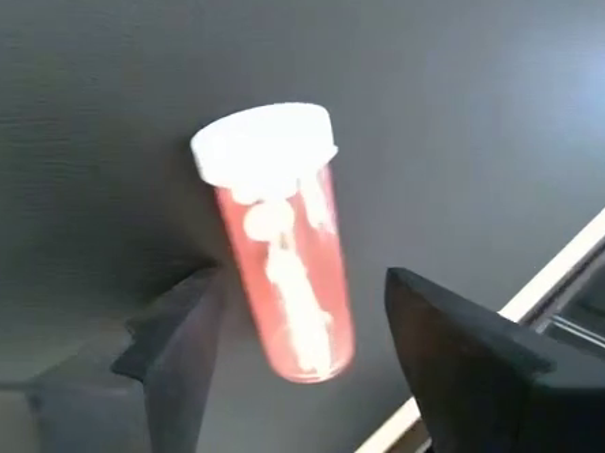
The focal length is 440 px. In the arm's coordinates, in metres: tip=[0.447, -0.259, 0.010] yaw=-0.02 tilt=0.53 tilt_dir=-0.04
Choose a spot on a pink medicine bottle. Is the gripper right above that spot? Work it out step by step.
Pink medicine bottle: pixel (282, 276)
Going straight down, the gripper lands at: (296, 289)
Offset right in the image ≈ -0.008 m
Offset up in the image ≈ 0.009 m
Image right, in the arm's axes = (cos(yaw), sin(yaw)) = (cos(-0.02), sin(-0.02)) = (1.000, -0.020)
Image up, in the arm's axes = (-sin(yaw), cos(yaw)) = (0.020, 1.000)
Move = offset right · image right + offset up · image up = -0.008 · (1.000, -0.020) + 0.009 · (0.020, 1.000) = (-0.008, 0.009) m
New position = tip + move = (0.447, -0.259) + (-0.008, 0.009) = (0.439, -0.250) m
Distance to move = √((-0.008)² + 0.009²) = 0.012 m
Lined up (within 0.02 m)? 0.012 < 0.02, so yes
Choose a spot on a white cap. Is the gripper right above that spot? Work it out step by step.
White cap: pixel (262, 142)
Going straight down, the gripper lands at: (296, 289)
Offset right in the image ≈ -0.012 m
Offset up in the image ≈ 0.039 m
Image right, in the arm's axes = (cos(yaw), sin(yaw)) = (cos(-0.02), sin(-0.02)) = (1.000, -0.020)
Image up, in the arm's axes = (-sin(yaw), cos(yaw)) = (0.020, 1.000)
Move = offset right · image right + offset up · image up = -0.012 · (1.000, -0.020) + 0.039 · (0.020, 1.000) = (-0.011, 0.039) m
New position = tip + move = (0.447, -0.259) + (-0.011, 0.039) = (0.436, -0.220) m
Distance to move = √((-0.011)² + 0.039²) = 0.041 m
Lined up (within 0.02 m)? 0.041 ≥ 0.02, so no
